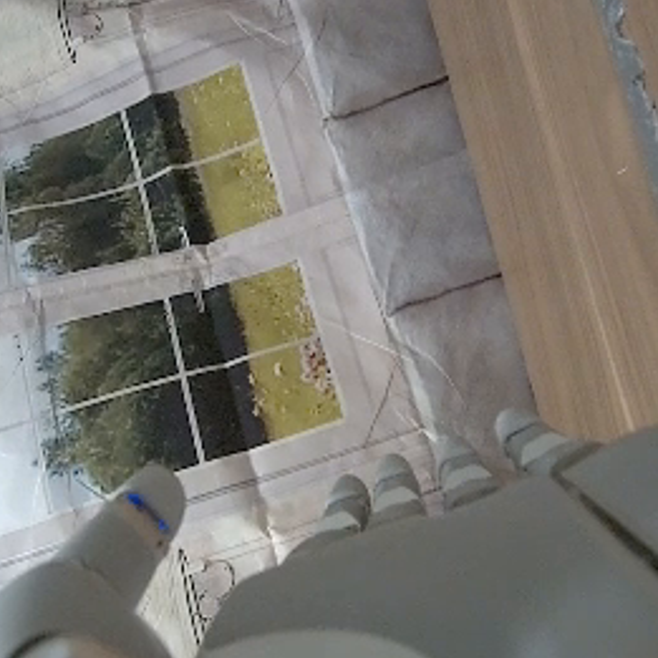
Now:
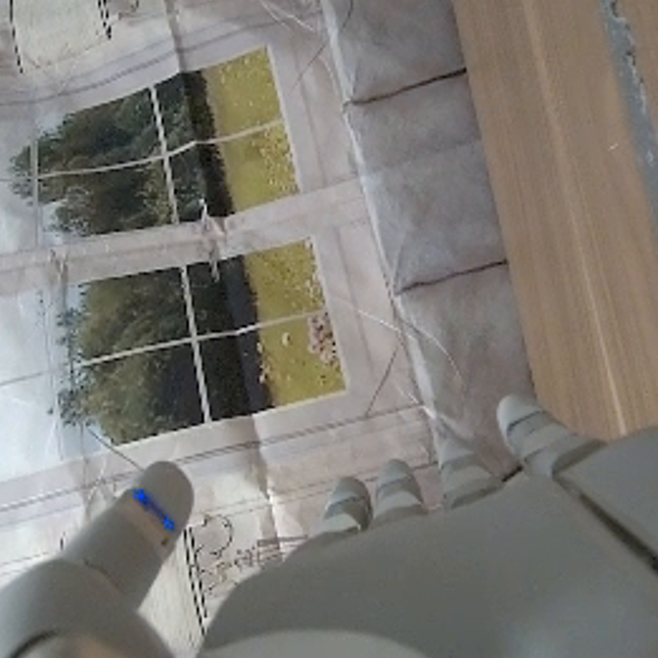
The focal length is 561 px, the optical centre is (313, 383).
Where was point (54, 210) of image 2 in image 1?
[26, 248]
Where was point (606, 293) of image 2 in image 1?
[616, 319]
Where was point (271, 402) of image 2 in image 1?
[266, 436]
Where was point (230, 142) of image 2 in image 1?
[207, 165]
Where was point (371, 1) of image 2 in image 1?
[346, 11]
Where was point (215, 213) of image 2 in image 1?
[196, 240]
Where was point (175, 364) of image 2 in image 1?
[164, 403]
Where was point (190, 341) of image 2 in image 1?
[178, 378]
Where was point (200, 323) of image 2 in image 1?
[187, 358]
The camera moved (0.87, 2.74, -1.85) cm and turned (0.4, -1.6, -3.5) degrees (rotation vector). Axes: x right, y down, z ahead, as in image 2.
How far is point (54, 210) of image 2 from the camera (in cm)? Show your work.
Match in image 1: (26, 248)
Lens distortion: small, but non-square pixels can throw off triangulation
Depth by eye: about 54.5 cm
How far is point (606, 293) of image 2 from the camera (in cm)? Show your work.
Match in image 1: (616, 319)
Lens distortion: small, but non-square pixels can throw off triangulation
Depth by eye: about 32.3 cm
